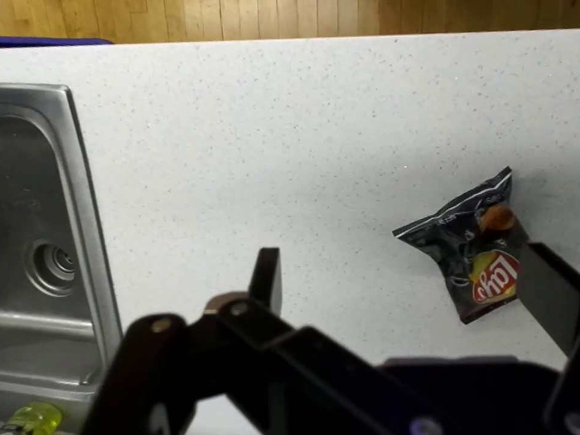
**Which of the spot at x=52, y=373 or the packet near x=472, y=254 is the shorter distance from the camera? Answer in JSON.**
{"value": "packet near x=472, y=254"}

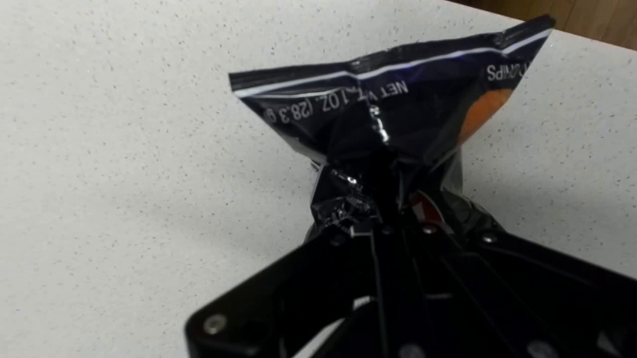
**Which of the spot at x=110, y=108 or the spot at x=405, y=182 is the shorter distance from the camera? Answer in JSON.**
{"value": "spot at x=405, y=182"}

